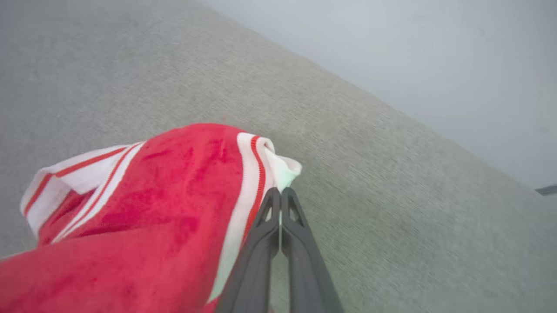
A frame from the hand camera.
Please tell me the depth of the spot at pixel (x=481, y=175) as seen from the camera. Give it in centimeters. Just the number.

21.4

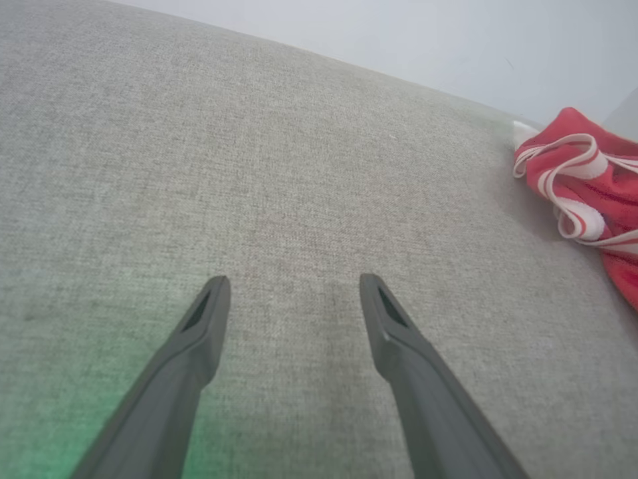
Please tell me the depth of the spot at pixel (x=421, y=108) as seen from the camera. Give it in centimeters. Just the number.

25.7

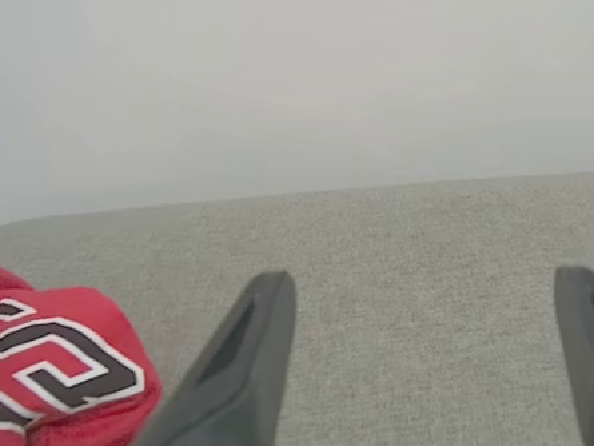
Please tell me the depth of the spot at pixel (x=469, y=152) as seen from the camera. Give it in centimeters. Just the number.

58.2

